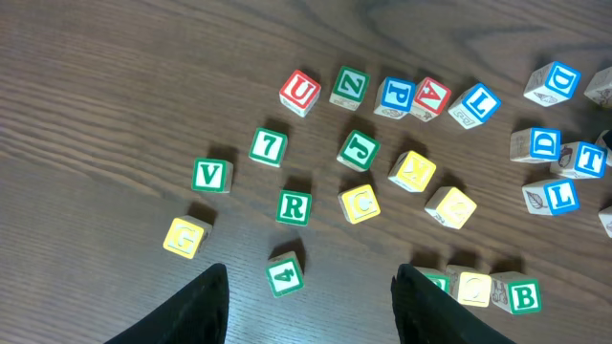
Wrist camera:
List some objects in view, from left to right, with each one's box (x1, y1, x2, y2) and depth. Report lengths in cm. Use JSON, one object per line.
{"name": "yellow letter block", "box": [163, 216, 212, 259], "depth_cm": 28.4}
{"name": "green letter block", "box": [192, 158, 233, 193], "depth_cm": 28.8}
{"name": "green letter block", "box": [249, 128, 288, 167], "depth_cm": 29.2}
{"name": "green letter block", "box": [266, 251, 304, 298], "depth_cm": 28.5}
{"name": "green letter block", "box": [276, 190, 312, 226], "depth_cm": 28.9}
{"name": "red letter block", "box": [279, 70, 320, 118], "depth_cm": 29.7}
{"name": "green letter block", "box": [330, 66, 369, 111], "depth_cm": 29.9}
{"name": "green letter block", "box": [337, 130, 380, 172], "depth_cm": 29.5}
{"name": "yellow letter block", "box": [339, 184, 381, 224], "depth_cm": 29.1}
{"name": "blue letter block", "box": [374, 77, 416, 119], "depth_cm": 29.9}
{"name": "yellow letter block", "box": [388, 151, 436, 192], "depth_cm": 29.4}
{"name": "yellow letter block", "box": [426, 187, 477, 229], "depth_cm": 29.3}
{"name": "yellow letter block", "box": [446, 265, 492, 308], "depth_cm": 28.9}
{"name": "blue letter block", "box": [448, 83, 501, 129], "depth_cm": 30.2}
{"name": "green letter block", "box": [491, 271, 542, 314], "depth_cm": 28.8}
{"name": "blue letter block", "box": [524, 61, 580, 107], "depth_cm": 30.5}
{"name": "blue letter block", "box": [530, 128, 561, 161], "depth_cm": 30.0}
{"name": "blue letter block", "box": [544, 180, 580, 216], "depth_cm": 29.7}

